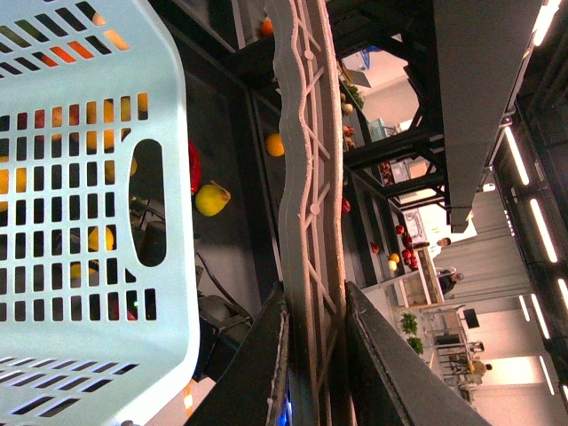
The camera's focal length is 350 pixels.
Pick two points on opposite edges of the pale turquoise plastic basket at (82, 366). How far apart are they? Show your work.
Physical size: about 15.0 cm
Opposite edges: (7, 212), (190, 212)
Size in the image = 190 - 7 = 183 px
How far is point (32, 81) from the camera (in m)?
0.282
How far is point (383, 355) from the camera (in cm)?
6.7
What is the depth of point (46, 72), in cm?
27.8
